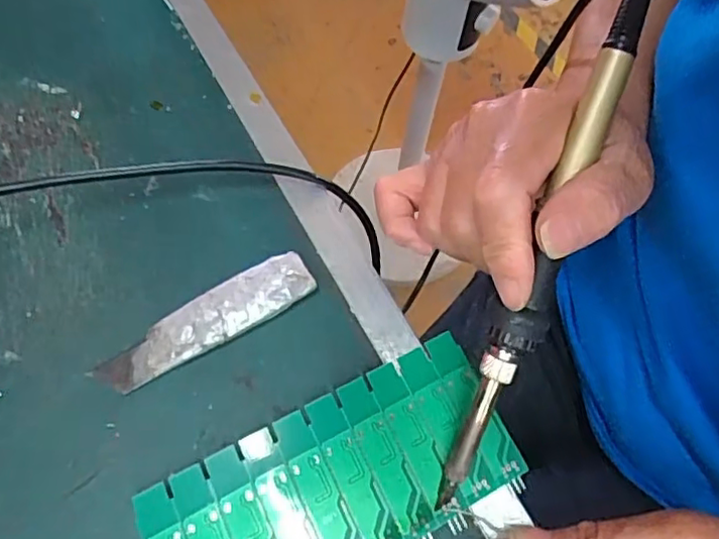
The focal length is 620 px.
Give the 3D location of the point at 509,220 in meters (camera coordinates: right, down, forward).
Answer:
(0.051, -0.017, 0.206)

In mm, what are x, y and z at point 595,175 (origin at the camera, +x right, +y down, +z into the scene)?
(83, -33, 210)

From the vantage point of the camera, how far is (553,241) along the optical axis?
199mm

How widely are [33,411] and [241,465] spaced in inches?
3.57

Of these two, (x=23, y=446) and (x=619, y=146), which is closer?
(x=619, y=146)

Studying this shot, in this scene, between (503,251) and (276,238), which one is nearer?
(503,251)

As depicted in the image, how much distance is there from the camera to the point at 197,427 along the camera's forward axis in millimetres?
264

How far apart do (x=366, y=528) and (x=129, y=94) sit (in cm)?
24.9

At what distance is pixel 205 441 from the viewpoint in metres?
0.263

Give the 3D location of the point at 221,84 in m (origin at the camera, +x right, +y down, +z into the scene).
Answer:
(-0.076, -0.103, 0.337)

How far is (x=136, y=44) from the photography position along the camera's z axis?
1.142ft

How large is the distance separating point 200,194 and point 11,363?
109 mm

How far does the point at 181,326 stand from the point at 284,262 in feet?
0.174

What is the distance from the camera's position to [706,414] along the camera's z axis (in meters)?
0.309

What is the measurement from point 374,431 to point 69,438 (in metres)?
0.123

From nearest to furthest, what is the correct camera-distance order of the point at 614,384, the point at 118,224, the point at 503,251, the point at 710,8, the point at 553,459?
1. the point at 503,251
2. the point at 710,8
3. the point at 118,224
4. the point at 614,384
5. the point at 553,459

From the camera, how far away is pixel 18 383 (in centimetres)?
26.9

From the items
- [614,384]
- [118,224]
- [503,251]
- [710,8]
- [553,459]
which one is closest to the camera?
[503,251]

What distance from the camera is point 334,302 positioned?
11.26 inches

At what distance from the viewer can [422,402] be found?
25.8cm

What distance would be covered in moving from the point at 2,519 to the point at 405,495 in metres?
0.152

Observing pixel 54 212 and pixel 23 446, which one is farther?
pixel 54 212

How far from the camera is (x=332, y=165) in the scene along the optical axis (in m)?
1.224
